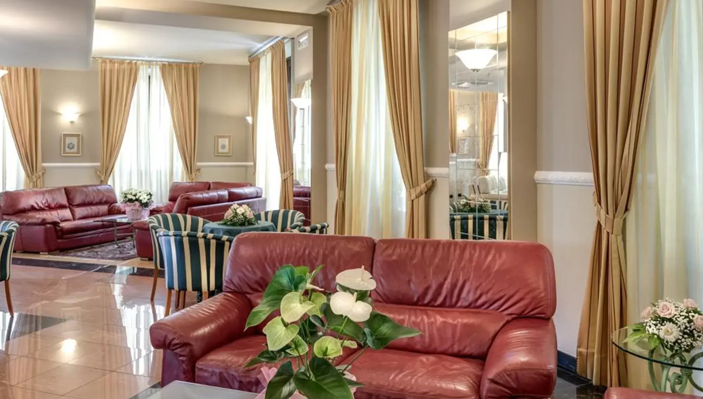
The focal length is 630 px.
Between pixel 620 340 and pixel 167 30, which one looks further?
pixel 167 30

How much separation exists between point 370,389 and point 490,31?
9.94 feet

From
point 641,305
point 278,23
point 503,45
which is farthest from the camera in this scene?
point 278,23

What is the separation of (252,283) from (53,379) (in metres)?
1.49

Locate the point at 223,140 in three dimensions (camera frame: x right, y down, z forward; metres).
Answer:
(-2.62, -1.20, 12.83)

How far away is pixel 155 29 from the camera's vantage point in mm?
9370

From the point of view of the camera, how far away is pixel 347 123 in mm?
7223

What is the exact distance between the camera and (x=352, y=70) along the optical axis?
714 cm

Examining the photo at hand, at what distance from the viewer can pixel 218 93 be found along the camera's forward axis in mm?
12767

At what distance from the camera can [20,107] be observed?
11.4 metres

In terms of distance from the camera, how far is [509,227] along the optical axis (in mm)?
4532

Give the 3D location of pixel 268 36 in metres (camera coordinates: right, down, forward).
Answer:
(-1.25, -2.45, 9.46)

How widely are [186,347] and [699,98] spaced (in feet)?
9.24

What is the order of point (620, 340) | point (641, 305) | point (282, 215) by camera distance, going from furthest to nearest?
point (282, 215)
point (641, 305)
point (620, 340)

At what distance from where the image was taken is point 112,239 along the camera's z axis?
10619 mm

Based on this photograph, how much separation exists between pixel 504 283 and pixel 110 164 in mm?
10414

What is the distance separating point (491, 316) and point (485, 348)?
0.58ft

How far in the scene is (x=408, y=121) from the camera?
5893 millimetres

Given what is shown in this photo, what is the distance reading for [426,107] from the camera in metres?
5.87

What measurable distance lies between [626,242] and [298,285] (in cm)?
258

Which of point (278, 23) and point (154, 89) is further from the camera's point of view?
point (154, 89)

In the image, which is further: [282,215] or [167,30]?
[167,30]

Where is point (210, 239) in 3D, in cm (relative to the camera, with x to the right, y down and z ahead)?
(-117, 33, 515)
